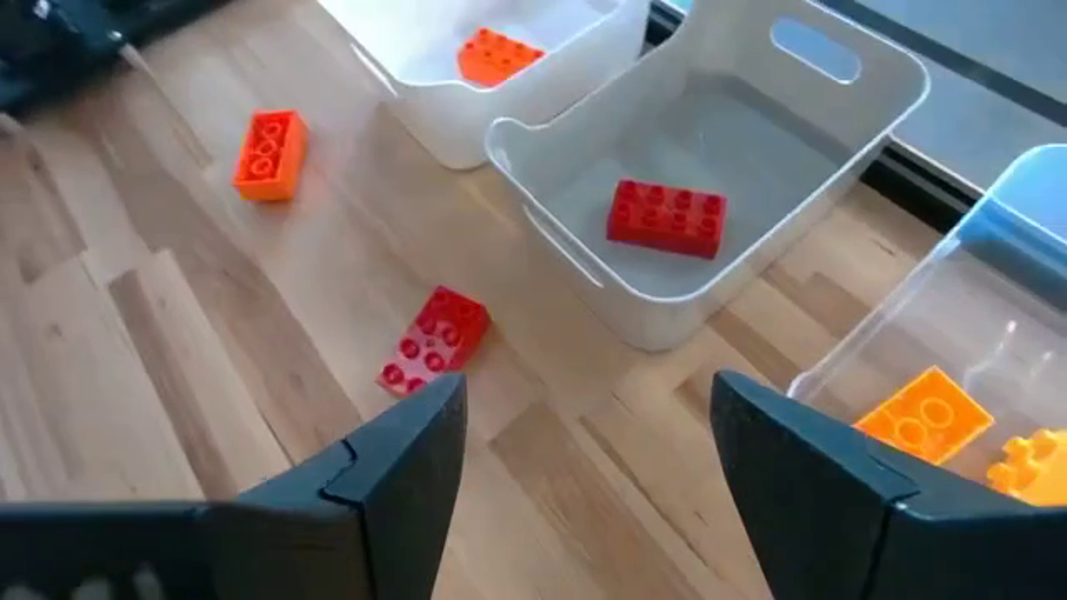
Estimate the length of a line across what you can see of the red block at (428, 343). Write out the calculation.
Physical span ≈ 3.6 cm
Endpoints: (408, 329), (462, 367)
Span in the image = √((462 − 408)² + (367 − 329)²) = 66 px
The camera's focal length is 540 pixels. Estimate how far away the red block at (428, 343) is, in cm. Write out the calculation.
Depth = focal length × physical span ÷ span in the image = 540 × 3.6 ÷ 66 = 29.5 cm
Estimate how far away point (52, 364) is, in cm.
32.9
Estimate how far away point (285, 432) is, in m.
0.296
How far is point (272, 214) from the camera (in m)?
0.368
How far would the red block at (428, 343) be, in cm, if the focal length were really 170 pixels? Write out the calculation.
Depth = focal length × physical span ÷ span in the image = 170 × 3.6 ÷ 66 = 9.3 cm
